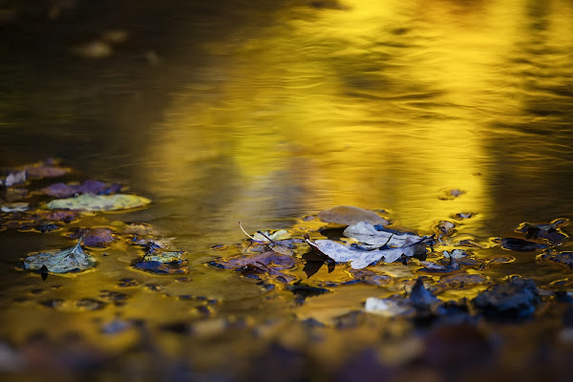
Tell me the actual length of the green leaf located at (99, 202). Roughly is fine.
~8 cm
